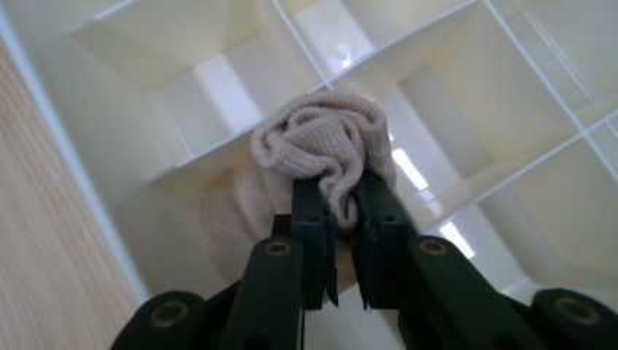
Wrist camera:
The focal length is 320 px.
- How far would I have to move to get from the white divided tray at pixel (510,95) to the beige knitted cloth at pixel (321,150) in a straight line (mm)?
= 84
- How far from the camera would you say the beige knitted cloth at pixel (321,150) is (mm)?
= 87
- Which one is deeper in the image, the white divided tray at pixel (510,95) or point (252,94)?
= point (252,94)
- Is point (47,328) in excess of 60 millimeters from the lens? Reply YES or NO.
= YES.
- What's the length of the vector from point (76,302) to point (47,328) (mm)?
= 15
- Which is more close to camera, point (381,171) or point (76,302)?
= point (381,171)
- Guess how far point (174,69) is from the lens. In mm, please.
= 145
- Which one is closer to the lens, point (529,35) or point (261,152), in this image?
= point (261,152)
